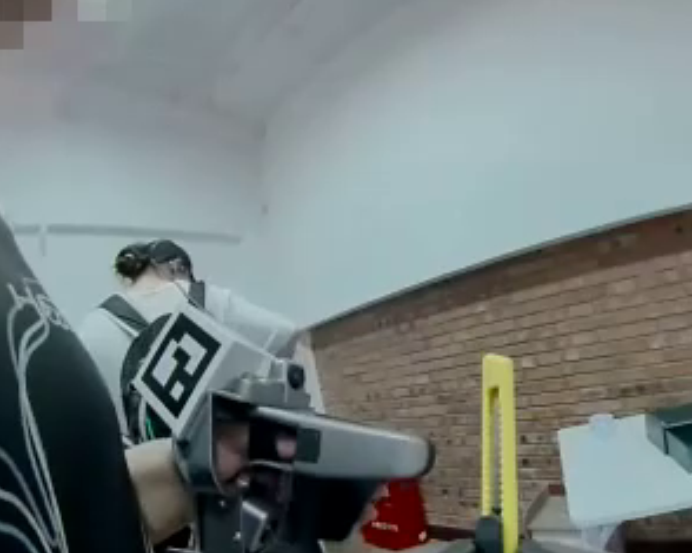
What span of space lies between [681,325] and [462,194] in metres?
1.037

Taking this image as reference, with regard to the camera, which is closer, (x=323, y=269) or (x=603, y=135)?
(x=603, y=135)

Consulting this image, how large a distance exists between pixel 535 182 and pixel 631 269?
0.503 m

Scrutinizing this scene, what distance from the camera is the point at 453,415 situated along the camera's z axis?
1.589m

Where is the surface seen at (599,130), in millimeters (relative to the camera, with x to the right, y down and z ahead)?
(842, -587, 1057)

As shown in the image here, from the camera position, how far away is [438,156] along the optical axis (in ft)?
5.253

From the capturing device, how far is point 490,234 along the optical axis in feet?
4.468

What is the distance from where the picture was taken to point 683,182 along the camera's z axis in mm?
814

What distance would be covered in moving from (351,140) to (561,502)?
6.918ft

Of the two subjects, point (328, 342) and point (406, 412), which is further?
point (328, 342)

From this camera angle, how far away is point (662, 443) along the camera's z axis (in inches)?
18.45

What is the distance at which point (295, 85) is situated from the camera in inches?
99.86

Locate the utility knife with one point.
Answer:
(497, 431)

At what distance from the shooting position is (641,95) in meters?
0.946

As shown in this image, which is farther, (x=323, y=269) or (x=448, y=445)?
(x=323, y=269)

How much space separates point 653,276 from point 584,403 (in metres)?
0.577

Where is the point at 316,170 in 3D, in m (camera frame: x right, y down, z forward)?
(-0.193, -0.635, 2.297)

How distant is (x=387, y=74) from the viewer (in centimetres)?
192.4
